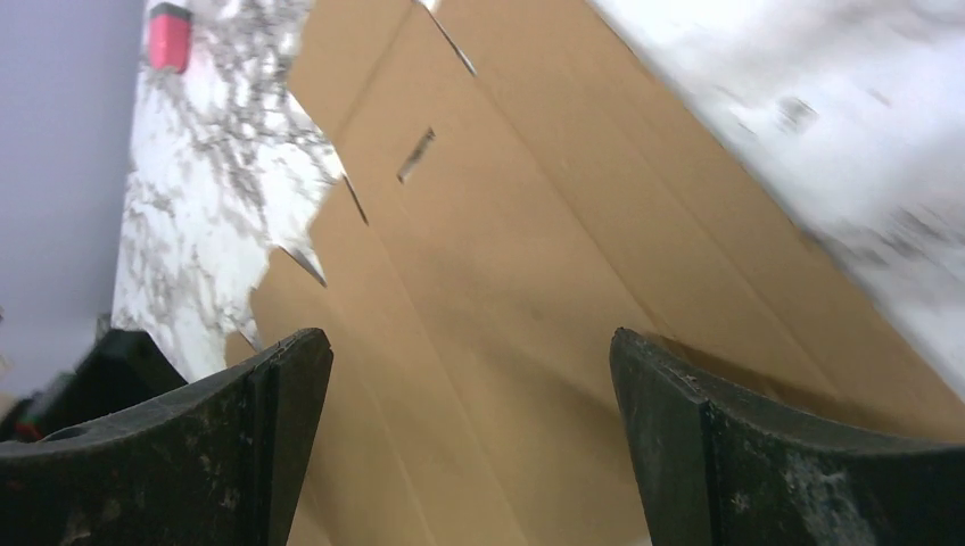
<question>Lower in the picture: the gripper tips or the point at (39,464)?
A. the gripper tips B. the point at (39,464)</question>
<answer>B.</answer>
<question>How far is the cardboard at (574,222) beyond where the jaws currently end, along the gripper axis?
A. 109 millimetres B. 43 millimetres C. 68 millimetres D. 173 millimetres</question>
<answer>B.</answer>
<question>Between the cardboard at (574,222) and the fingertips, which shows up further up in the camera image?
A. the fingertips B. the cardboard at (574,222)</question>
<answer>B.</answer>
